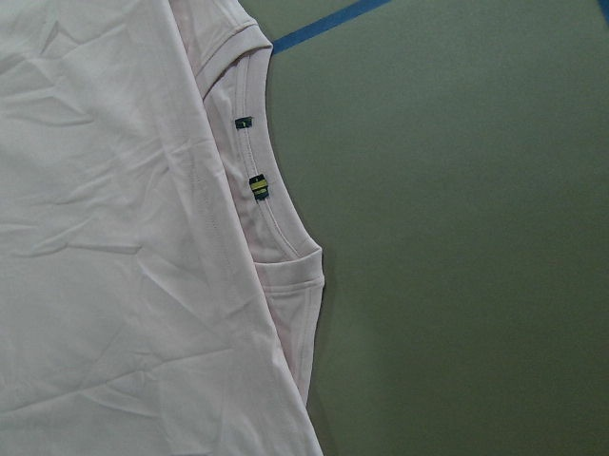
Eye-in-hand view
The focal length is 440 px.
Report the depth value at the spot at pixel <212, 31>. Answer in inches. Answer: roughly 13.0 in
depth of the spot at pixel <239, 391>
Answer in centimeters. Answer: roughly 31.2 cm
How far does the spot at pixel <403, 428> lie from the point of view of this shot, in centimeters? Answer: roughly 28.0 cm
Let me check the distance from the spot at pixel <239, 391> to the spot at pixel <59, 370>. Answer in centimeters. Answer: roughly 15.9 cm
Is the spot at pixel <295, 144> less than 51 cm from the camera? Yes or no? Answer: yes
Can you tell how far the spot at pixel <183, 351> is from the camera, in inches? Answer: roughly 12.9 in
